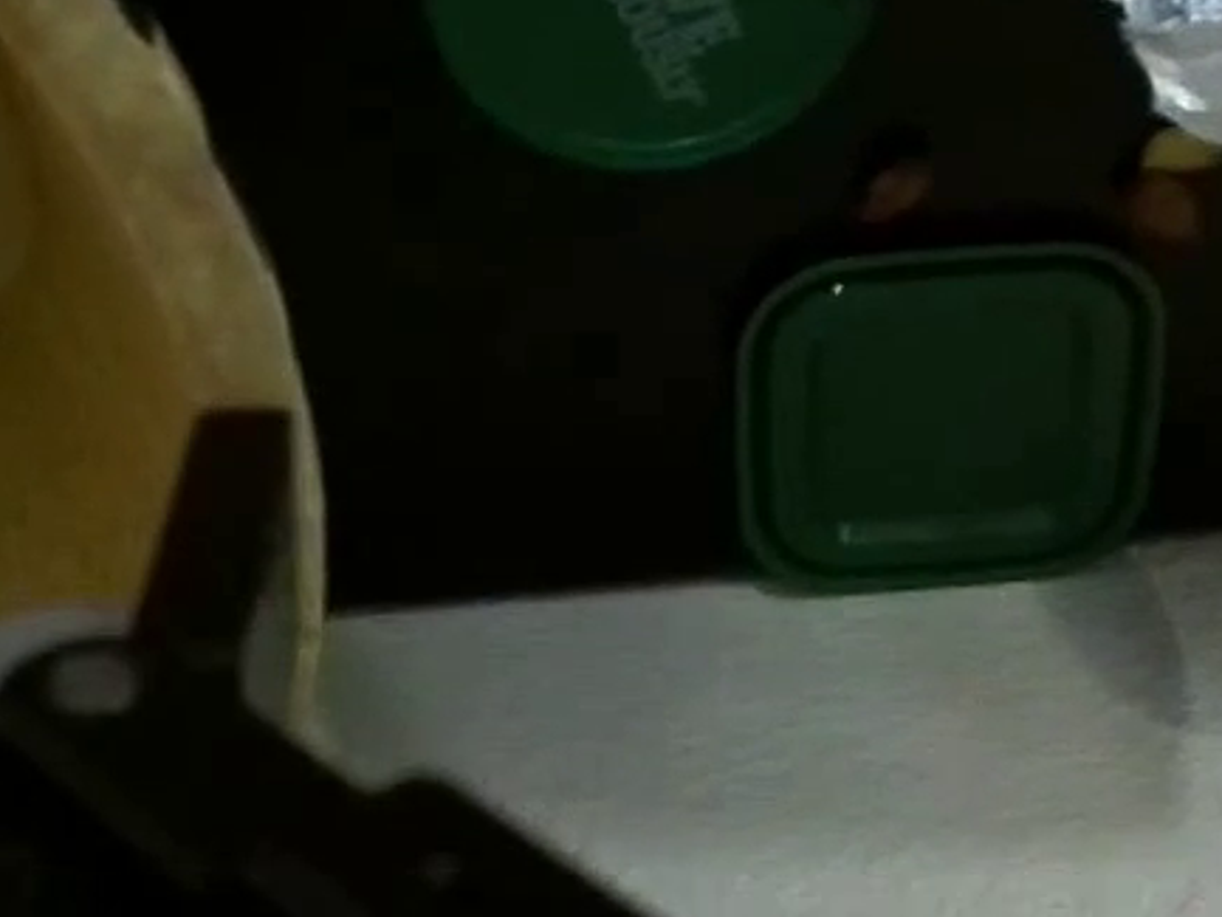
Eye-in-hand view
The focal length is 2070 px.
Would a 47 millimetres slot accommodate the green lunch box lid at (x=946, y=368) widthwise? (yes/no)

No

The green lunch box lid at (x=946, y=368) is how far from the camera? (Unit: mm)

Approx. 447 millimetres

